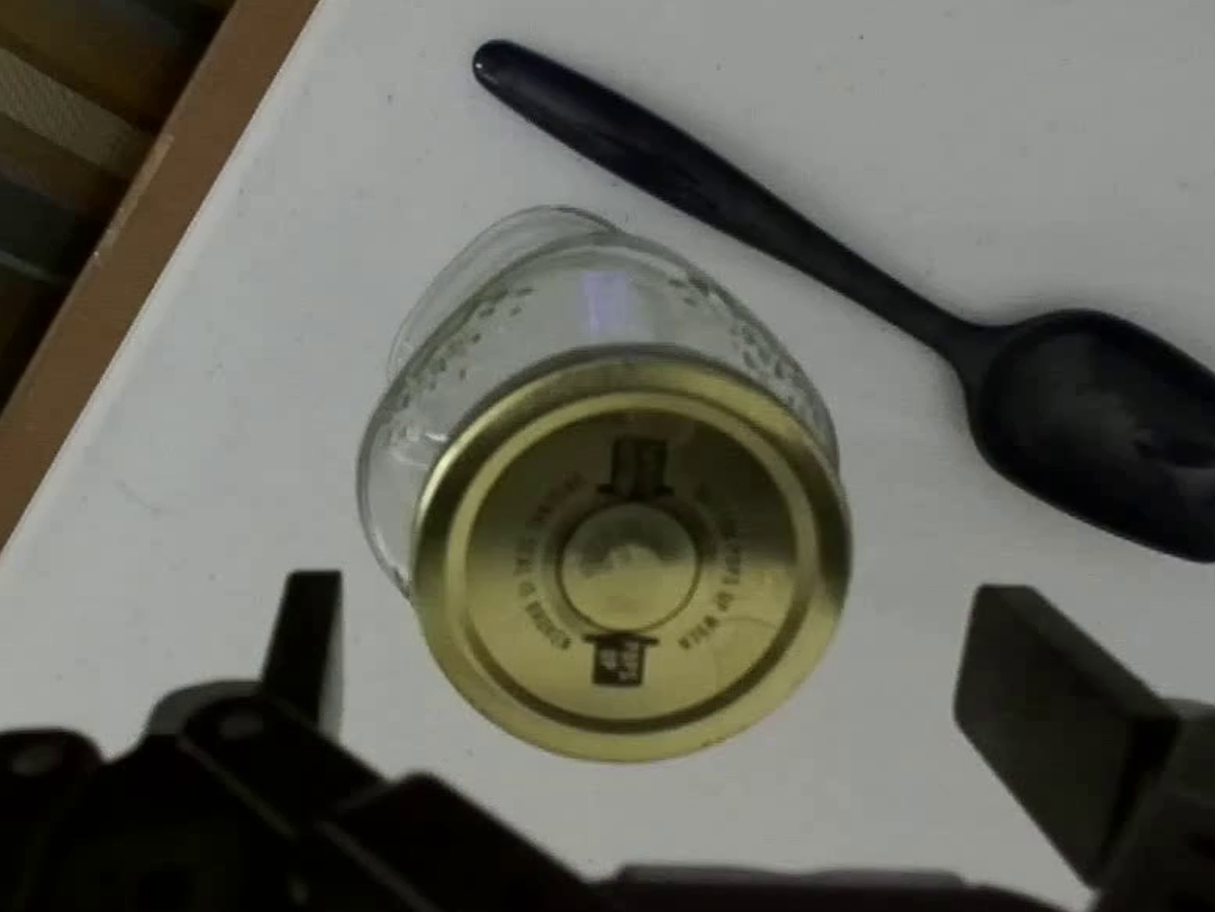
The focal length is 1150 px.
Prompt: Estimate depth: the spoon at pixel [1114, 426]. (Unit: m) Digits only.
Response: 0.319

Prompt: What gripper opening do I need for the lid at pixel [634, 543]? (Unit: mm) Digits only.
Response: 61

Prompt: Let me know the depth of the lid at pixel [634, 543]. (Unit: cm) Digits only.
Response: 15.9

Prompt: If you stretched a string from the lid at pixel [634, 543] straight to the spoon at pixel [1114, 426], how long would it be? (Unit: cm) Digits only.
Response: 22.7

